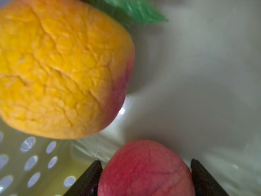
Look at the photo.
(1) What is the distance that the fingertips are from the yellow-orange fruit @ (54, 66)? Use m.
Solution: 0.083 m.
